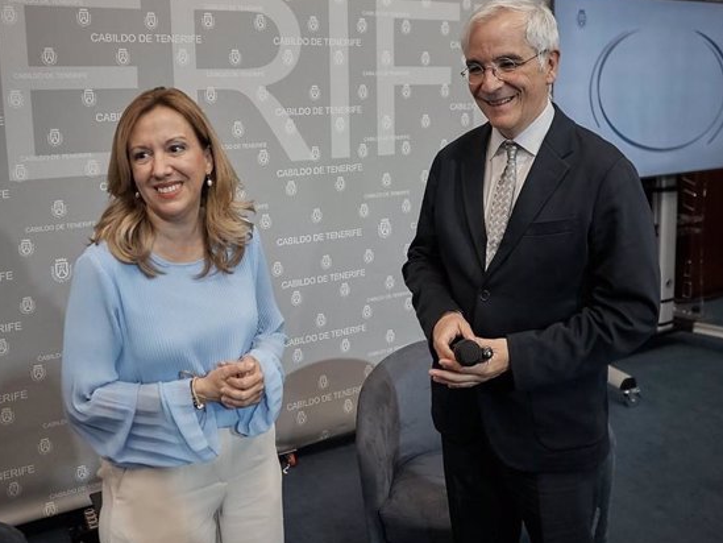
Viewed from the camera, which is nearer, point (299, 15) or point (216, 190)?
point (216, 190)

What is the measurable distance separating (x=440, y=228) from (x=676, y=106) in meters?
3.17

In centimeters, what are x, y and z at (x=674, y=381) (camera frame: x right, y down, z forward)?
(166, 58, 430)

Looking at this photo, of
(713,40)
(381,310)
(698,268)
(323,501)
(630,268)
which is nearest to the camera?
(630,268)

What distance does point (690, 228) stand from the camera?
517 centimetres

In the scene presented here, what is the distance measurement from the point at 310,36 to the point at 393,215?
90cm

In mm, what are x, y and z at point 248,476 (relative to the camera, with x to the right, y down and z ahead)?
(-241, 435, 1699)

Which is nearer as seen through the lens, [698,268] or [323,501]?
[323,501]

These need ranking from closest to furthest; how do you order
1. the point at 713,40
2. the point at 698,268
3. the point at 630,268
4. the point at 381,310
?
1. the point at 630,268
2. the point at 381,310
3. the point at 713,40
4. the point at 698,268

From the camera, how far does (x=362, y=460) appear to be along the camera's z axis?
218cm

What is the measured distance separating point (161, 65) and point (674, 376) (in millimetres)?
3135

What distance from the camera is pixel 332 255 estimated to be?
349cm

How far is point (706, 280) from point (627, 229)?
15.2 feet

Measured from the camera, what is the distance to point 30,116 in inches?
104

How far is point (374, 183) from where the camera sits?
3.58 meters

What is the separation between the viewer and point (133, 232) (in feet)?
5.25

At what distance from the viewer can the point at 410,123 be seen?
3667 millimetres

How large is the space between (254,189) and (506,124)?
1.76 m

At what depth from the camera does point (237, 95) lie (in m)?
3.09

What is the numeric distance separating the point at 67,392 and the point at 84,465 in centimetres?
157

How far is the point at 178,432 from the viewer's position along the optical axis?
1.56 metres

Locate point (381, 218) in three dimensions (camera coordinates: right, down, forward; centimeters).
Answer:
(9, -24, 363)

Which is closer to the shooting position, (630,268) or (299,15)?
(630,268)
